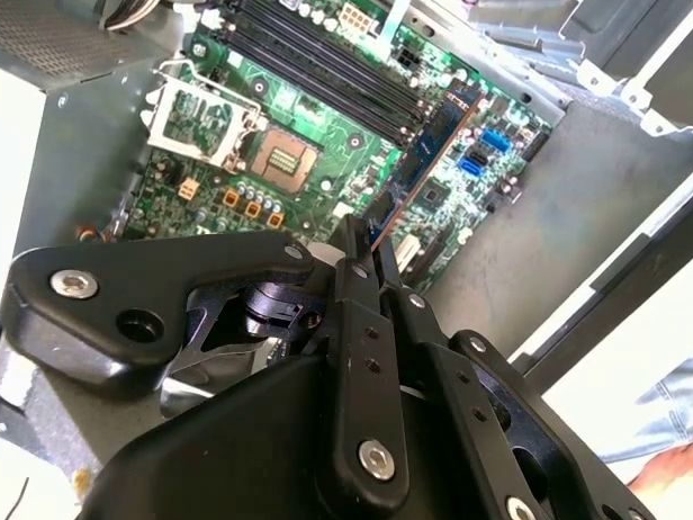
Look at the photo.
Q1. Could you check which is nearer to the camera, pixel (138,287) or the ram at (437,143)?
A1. pixel (138,287)

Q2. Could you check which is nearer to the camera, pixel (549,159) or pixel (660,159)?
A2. pixel (660,159)

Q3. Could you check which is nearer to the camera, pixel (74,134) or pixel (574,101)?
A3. pixel (74,134)

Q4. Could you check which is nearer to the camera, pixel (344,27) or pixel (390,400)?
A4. pixel (390,400)

